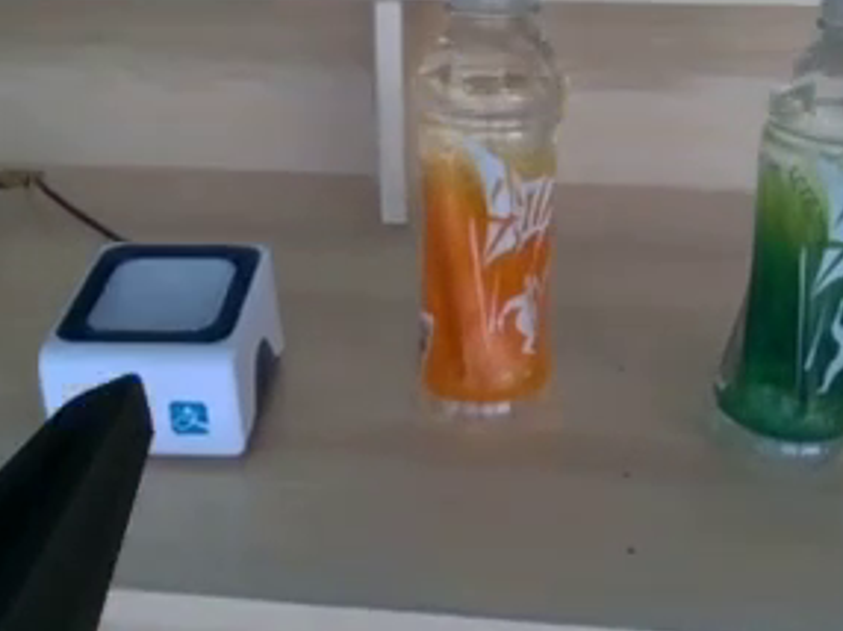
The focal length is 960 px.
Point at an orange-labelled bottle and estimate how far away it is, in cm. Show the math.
Position in the image: (487, 190)
Endpoints: (420, 158), (555, 165)
Apparent size = sqrt((555 - 420)^2 + (165 - 158)^2) = 135 px
Physical size: about 4.9 cm
Distance from the camera = focal length * physical size / apparent size = 960 * 4.9 / 135 = 34.8 cm
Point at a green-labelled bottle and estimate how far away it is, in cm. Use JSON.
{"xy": [835, 210], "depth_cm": 33.3}
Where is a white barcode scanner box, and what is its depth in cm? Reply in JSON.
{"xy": [163, 343], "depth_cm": 37.8}
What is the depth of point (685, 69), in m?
0.67
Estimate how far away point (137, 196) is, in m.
0.70
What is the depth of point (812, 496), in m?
0.41
